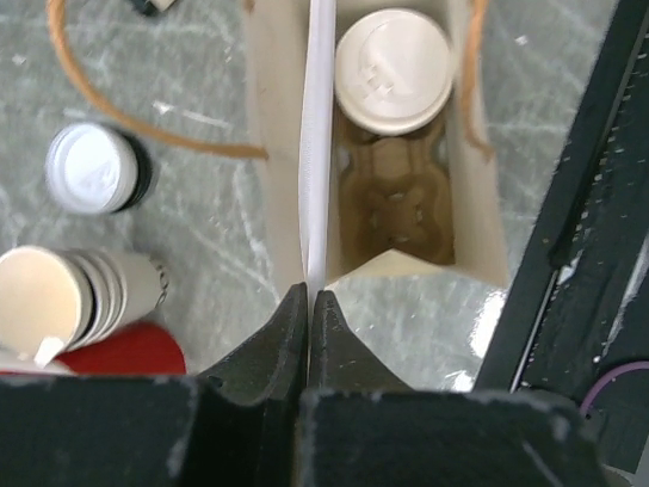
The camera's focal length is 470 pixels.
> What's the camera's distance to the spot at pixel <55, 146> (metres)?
0.488 m.
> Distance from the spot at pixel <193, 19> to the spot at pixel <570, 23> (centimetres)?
39.4 cm.
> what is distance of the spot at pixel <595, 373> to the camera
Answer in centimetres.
44.4 cm.
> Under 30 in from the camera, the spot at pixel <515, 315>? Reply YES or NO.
YES.
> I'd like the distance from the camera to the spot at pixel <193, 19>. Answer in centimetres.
51.7 cm.
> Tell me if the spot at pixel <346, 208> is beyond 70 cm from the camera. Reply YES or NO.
NO.
